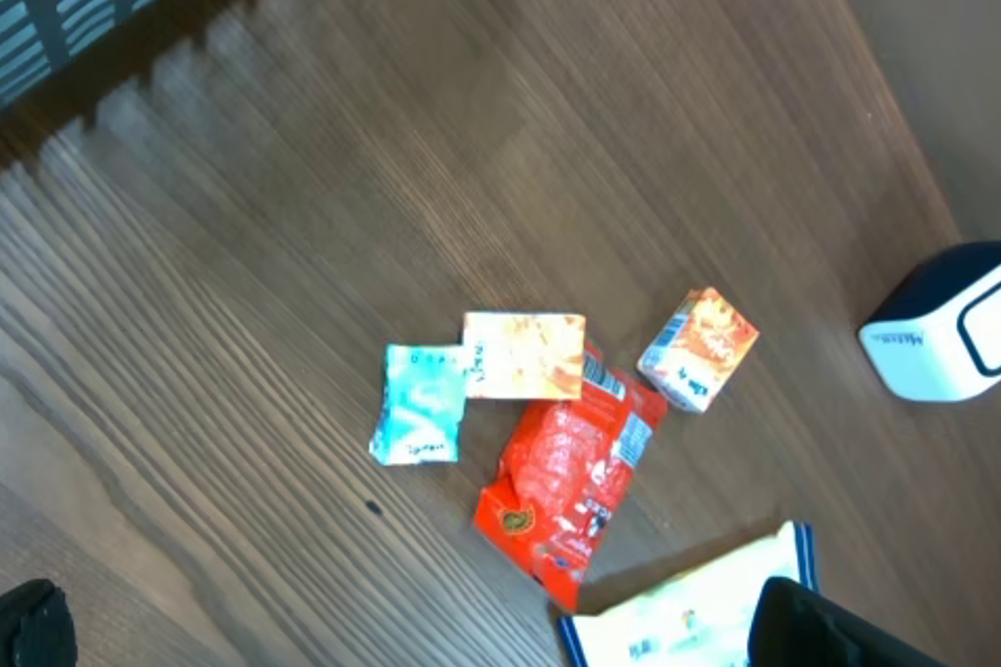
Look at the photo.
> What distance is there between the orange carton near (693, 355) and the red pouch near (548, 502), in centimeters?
About 14.7 centimeters
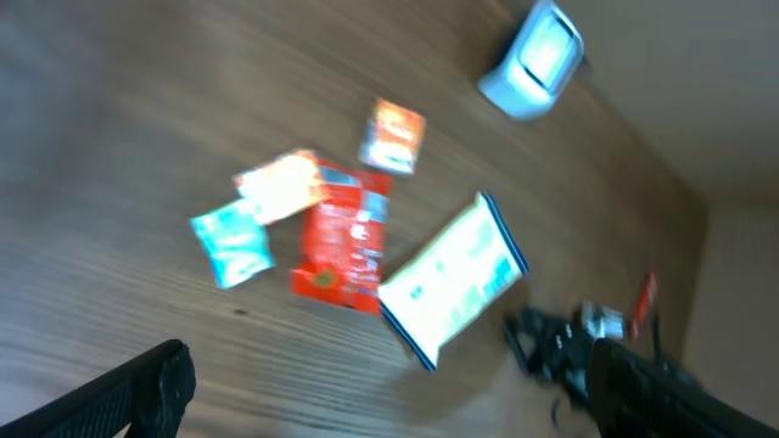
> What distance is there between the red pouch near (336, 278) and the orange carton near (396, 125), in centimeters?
About 18.4 centimeters
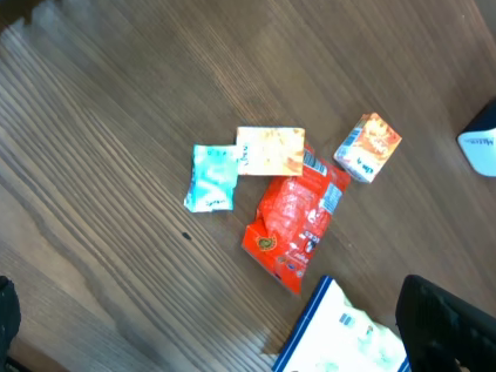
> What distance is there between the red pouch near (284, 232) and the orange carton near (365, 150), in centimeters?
About 14.7 centimeters
